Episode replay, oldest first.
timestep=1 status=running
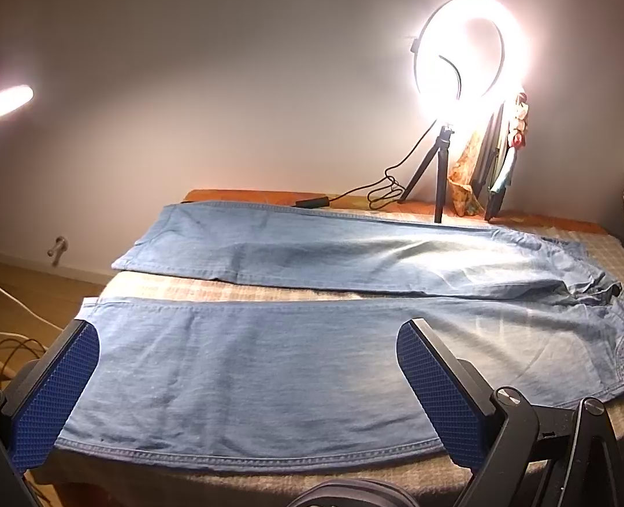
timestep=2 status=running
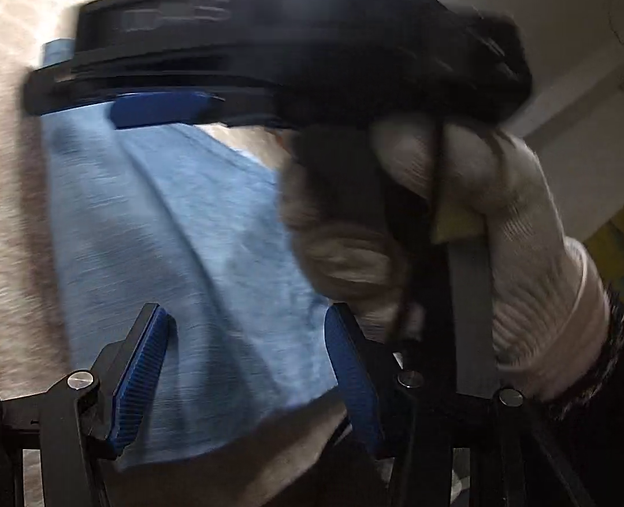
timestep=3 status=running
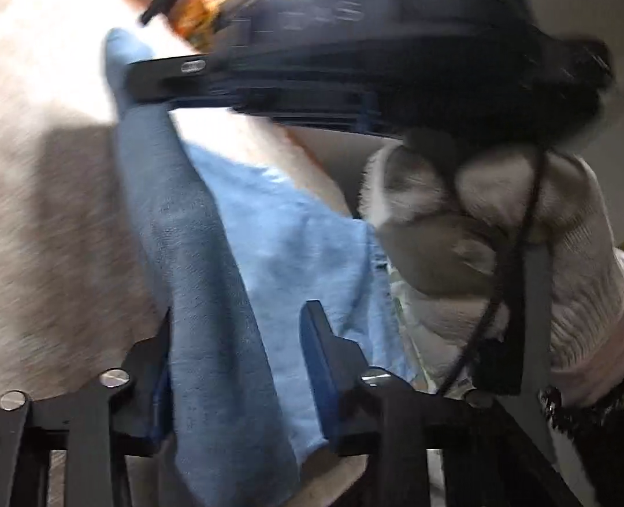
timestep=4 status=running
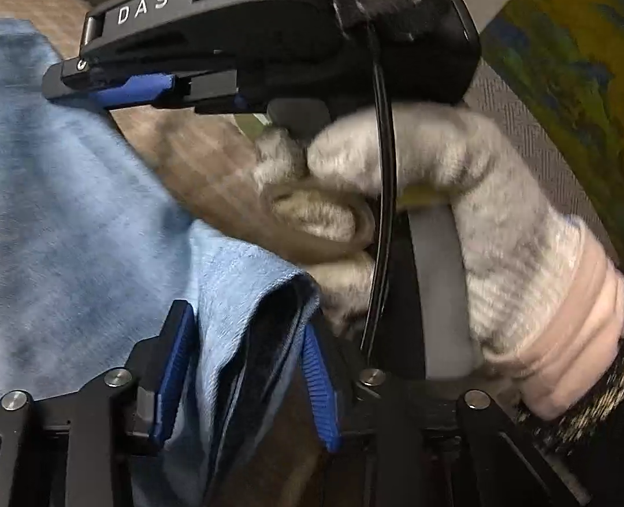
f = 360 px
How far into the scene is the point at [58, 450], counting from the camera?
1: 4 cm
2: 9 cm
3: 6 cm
3: 6 cm
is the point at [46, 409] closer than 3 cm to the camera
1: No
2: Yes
1: No
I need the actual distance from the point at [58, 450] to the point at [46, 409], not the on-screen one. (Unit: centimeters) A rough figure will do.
1 cm
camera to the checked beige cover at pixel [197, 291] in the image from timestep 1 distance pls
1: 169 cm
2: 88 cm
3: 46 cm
3: 46 cm
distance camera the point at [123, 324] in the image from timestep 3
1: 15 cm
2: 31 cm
1: 15 cm
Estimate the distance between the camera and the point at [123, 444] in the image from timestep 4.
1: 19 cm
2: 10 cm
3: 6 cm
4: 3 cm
3: 6 cm
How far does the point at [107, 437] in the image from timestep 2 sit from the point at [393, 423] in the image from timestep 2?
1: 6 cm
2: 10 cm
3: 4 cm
1: 6 cm
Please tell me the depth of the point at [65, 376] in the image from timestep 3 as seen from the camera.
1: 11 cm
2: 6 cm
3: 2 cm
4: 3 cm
1: 11 cm
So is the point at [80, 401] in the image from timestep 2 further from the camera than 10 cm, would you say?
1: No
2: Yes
1: No
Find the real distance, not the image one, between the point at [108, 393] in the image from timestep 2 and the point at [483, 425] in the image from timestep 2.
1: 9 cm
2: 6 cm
1: 9 cm
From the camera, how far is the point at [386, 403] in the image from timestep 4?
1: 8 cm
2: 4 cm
1: 8 cm
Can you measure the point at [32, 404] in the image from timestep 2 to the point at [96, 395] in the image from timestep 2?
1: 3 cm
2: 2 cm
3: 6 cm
2: 2 cm
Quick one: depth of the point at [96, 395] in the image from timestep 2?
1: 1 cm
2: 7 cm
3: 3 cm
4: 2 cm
2: 7 cm
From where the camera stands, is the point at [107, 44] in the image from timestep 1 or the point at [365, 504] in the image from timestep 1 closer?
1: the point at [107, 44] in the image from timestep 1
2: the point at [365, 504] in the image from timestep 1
2: the point at [365, 504] in the image from timestep 1
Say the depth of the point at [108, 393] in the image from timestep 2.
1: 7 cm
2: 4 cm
1: 7 cm
